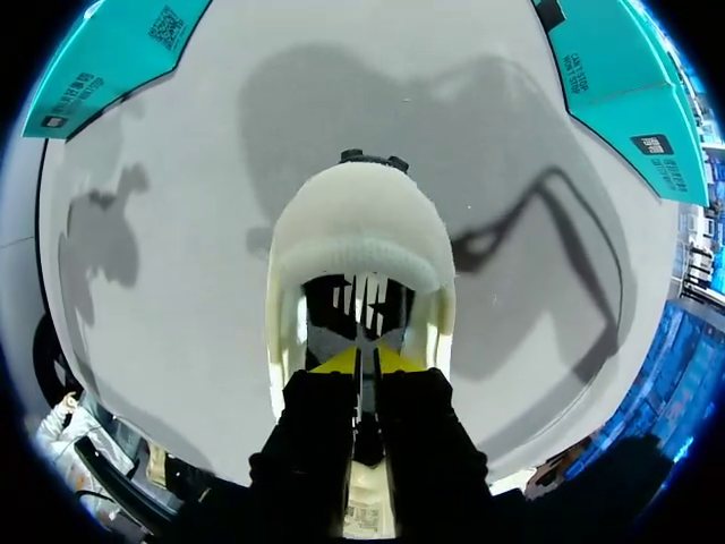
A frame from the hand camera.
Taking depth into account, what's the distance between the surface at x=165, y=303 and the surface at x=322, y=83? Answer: 24 cm
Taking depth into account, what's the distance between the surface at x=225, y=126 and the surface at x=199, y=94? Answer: 5 cm
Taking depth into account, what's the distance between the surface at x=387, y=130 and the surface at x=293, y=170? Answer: 7 cm
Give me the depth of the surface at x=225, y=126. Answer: 14 cm
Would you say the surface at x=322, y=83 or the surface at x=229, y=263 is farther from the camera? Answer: the surface at x=229, y=263
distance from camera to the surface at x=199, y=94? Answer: 13 cm
